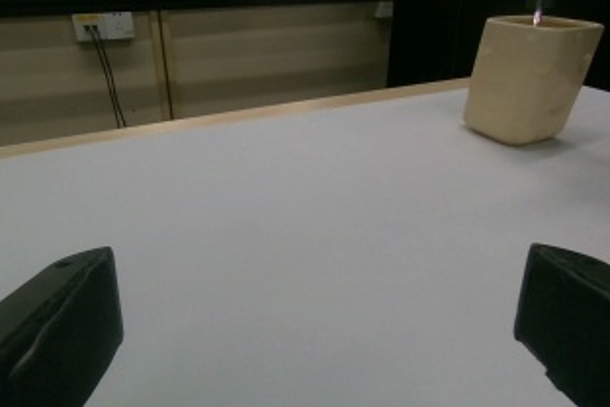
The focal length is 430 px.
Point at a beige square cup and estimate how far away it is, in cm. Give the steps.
Pixel: (532, 61)
Edges: (476, 62), (578, 91)
Apparent size = √((578 − 476)² + (91 − 62)²) = 106 px
Physical size ≈ 9.8 cm
Distance = focal length × physical size / apparent size = 430 × 9.8 / 106 = 39.8 cm
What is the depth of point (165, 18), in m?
1.375
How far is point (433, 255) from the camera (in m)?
0.279
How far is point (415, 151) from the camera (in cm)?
41.3
